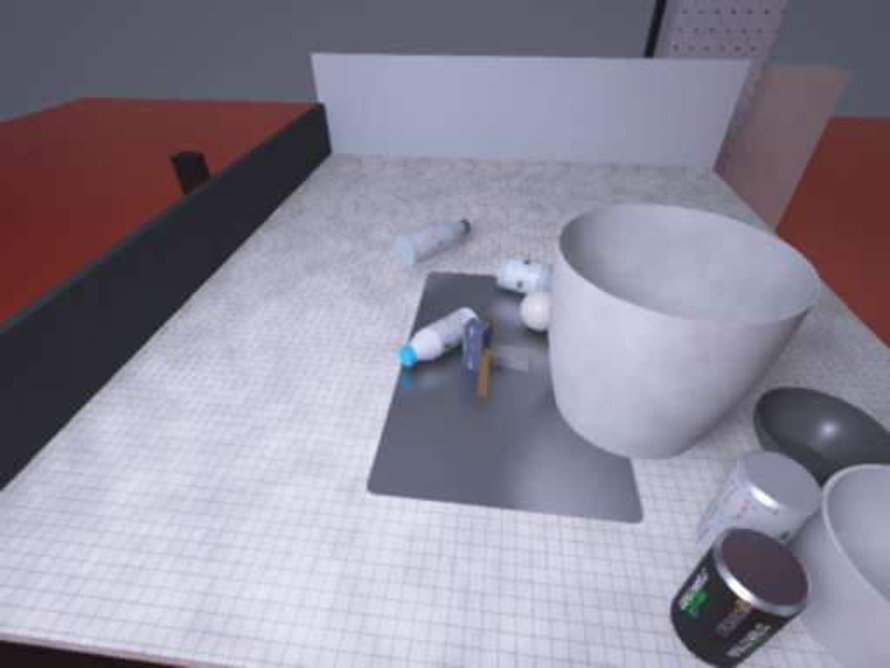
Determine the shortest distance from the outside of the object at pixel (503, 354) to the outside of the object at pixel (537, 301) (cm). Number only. 5.3
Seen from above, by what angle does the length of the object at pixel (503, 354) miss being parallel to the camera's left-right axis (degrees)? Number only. 18
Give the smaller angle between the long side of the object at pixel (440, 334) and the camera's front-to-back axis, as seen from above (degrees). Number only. 48
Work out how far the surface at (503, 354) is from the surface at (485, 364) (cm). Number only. 8.2
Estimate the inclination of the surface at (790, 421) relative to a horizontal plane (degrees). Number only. 48
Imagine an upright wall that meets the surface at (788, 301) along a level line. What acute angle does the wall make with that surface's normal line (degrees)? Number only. 88
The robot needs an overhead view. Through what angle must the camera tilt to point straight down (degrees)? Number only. 52
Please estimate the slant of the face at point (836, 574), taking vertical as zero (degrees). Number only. 2
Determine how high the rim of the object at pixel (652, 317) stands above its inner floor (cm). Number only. 22.5
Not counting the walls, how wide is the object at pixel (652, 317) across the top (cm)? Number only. 25.7
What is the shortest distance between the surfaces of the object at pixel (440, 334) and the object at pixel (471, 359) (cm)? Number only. 2.3
